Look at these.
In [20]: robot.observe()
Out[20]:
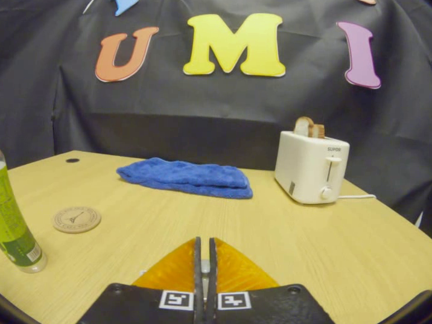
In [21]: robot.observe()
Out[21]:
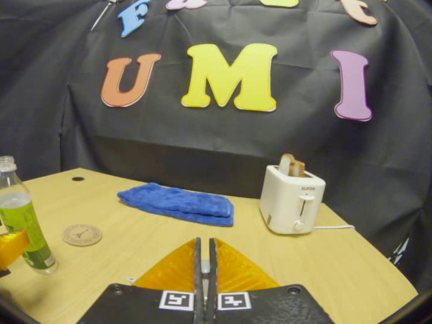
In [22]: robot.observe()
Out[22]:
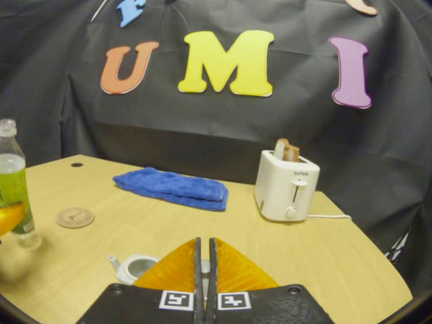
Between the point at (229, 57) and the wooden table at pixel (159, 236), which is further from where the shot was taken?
point at (229, 57)
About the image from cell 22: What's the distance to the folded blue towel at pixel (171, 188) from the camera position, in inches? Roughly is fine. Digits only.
22
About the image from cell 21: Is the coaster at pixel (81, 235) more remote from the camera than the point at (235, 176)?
no
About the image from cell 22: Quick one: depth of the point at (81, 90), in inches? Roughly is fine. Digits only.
29
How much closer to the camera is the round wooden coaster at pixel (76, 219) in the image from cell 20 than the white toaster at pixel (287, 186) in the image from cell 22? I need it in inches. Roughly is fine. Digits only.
6
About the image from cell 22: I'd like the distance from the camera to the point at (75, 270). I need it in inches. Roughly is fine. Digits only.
8
